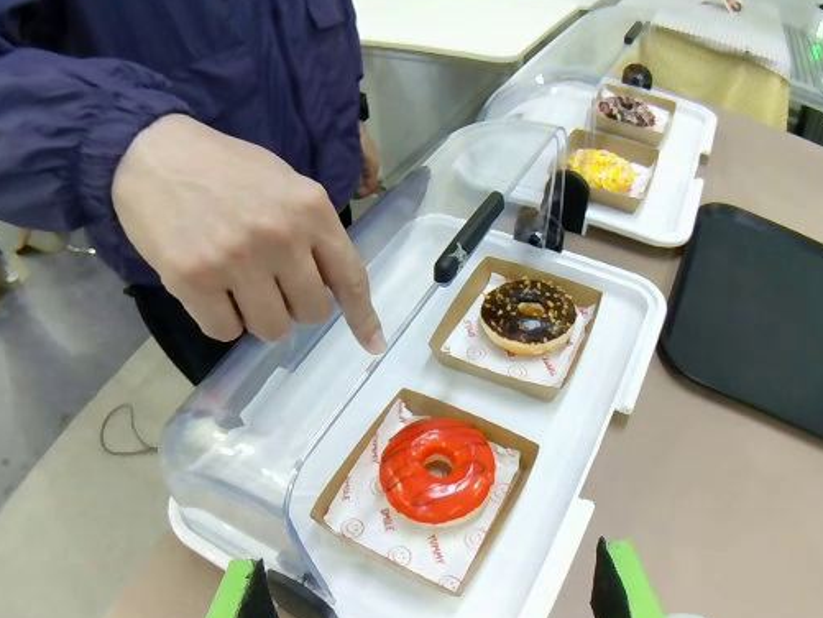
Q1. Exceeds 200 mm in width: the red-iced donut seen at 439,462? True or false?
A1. false

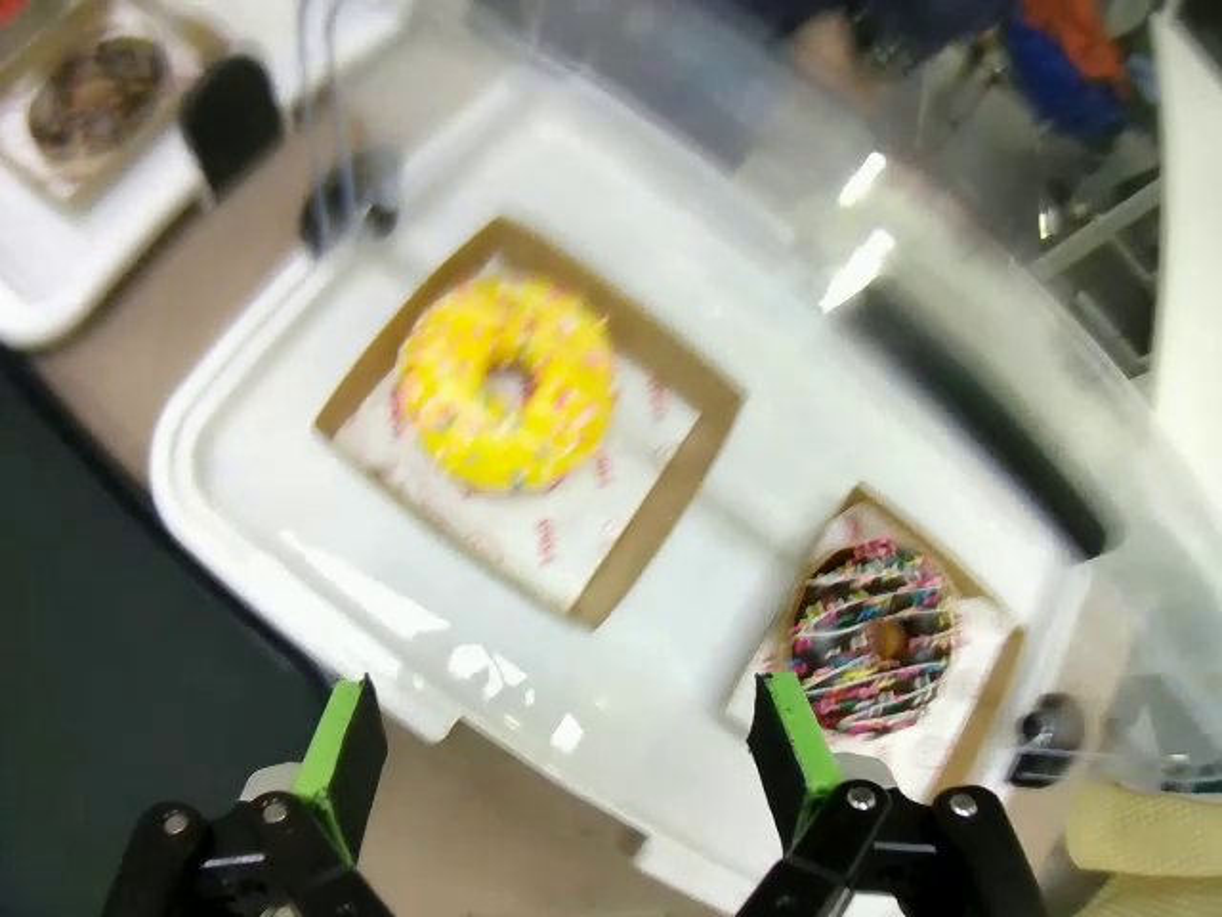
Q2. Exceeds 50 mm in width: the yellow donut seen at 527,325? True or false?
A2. true

